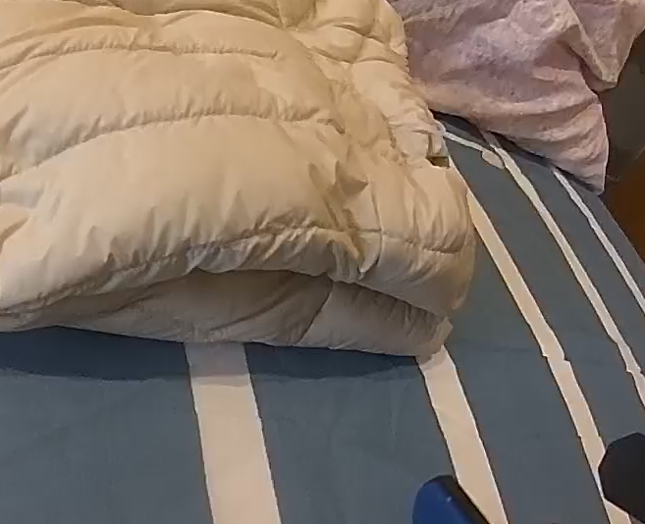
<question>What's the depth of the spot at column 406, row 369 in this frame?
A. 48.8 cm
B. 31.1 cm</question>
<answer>B. 31.1 cm</answer>
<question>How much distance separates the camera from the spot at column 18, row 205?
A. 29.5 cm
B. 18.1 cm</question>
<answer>B. 18.1 cm</answer>
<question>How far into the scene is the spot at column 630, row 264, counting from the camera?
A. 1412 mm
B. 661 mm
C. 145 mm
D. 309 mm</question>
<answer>B. 661 mm</answer>
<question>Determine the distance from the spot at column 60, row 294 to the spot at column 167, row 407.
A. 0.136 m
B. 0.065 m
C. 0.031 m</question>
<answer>B. 0.065 m</answer>
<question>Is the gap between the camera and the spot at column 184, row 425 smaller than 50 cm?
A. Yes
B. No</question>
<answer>A. Yes</answer>
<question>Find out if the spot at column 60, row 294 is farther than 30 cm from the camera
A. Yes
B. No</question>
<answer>B. No</answer>
